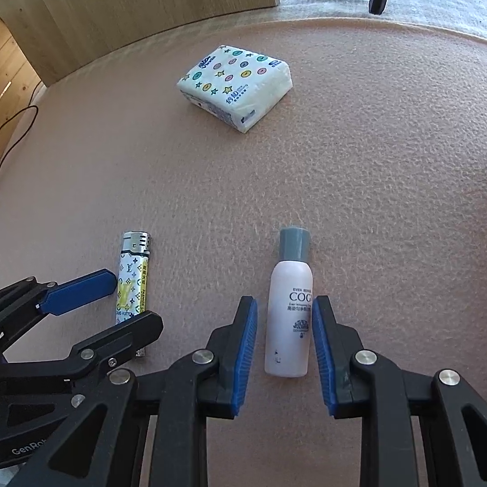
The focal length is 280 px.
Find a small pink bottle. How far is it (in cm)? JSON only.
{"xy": [289, 312], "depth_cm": 11.8}
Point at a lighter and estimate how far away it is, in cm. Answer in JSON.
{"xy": [132, 277], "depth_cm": 15.1}
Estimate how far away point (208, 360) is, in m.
0.07
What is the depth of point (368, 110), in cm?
15.8
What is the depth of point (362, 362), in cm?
7.4
